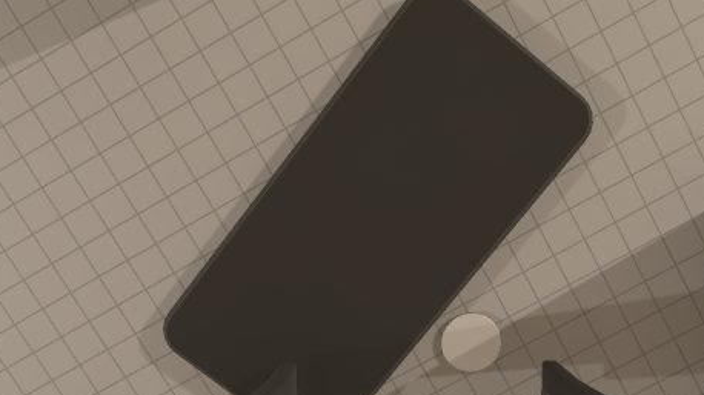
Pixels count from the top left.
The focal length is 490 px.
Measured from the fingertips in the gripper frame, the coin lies 1.9 centimeters right, 1.0 centimeters up and 1.2 centimeters forward.
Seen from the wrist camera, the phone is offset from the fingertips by 1.3 centimeters left.
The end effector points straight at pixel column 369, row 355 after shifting 1.7 centimeters left and 0.7 centimeters up.
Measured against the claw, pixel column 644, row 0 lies right.
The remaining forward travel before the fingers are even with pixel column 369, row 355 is 0.5 centimeters.
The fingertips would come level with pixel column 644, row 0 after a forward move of 1.3 centimeters.
